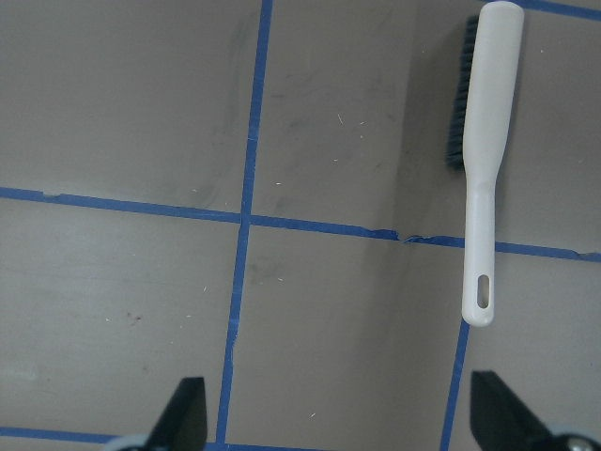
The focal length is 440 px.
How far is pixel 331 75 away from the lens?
412 millimetres

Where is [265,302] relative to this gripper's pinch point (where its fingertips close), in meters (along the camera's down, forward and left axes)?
(0.017, 0.274, 0.048)

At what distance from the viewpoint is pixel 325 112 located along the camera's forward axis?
0.416 metres

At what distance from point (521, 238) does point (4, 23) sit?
531 millimetres

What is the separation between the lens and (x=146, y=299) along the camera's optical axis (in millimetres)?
425

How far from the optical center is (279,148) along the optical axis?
417 millimetres

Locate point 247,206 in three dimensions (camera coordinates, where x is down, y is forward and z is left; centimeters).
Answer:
(-2.0, 42.2, 5.2)

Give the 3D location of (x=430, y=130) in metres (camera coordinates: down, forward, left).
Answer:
(-0.095, 0.425, -0.126)

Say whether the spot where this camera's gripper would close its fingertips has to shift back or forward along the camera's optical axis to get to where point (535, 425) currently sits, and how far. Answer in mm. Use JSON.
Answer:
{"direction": "back", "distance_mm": 49}

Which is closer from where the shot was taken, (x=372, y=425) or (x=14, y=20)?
(x=14, y=20)

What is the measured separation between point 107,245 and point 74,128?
11.3 cm

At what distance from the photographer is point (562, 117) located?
432mm

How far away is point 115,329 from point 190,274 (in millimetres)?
91

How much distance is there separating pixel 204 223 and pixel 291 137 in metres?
0.117

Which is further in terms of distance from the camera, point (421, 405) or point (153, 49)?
point (421, 405)

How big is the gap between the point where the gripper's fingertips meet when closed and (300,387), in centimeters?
30.6

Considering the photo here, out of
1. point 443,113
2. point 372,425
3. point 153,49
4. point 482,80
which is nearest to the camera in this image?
point 482,80

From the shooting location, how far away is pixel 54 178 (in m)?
0.406

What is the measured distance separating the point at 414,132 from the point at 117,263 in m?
0.314

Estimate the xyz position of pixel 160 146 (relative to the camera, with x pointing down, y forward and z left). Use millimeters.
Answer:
(-76, 409, 133)

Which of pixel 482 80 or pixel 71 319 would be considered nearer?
pixel 482 80

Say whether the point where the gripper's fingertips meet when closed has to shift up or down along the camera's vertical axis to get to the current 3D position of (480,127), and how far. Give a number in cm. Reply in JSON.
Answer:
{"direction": "up", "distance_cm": 14.3}

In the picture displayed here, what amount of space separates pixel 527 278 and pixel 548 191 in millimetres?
92

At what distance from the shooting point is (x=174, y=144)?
0.410m

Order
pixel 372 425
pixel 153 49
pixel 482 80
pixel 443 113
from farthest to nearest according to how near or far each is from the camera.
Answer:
pixel 372 425, pixel 443 113, pixel 153 49, pixel 482 80

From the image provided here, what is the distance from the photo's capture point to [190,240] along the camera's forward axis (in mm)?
421

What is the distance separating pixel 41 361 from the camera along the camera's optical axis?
16.72 inches
